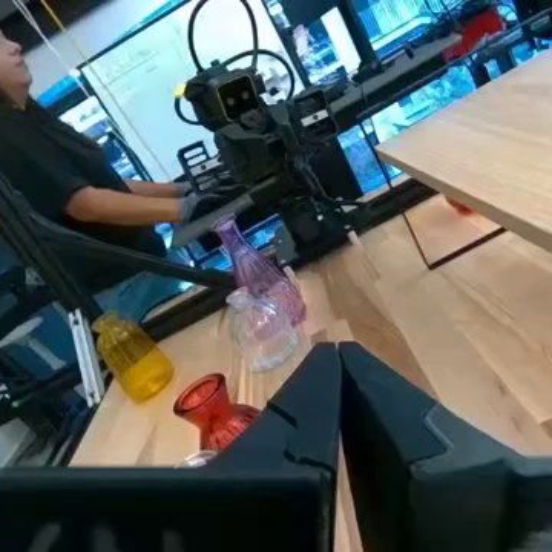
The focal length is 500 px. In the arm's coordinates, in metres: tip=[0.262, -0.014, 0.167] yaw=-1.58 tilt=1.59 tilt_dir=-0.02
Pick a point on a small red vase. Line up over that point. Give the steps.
Small red vase: at (223, 419)
Spot straight below the gripper: below the picture
Error right in the picture: about -0.110 m
Error up in the picture: about 0.167 m
Picture right, in the arm's axes = (cos(yaw), sin(yaw)) = (cos(-1.58), sin(-1.58)) = (-0.009, -1.000)
Picture up, in the arm's axes = (-sin(yaw), cos(yaw)) = (1.000, -0.009)
Move = error right * picture right + error up * picture up = -0.110 * (-0.009, -1.000) + 0.167 * (1.000, -0.009) = (0.168, 0.108) m
Target = tip + move = (0.262, -0.014) + (0.168, 0.108) = (0.430, 0.094) m
Length of the move = sqrt(0.168^2 + 0.108^2) = 0.200 m
Lined up to begin with (within 0.02 m)? 0.200 >= 0.02, so no
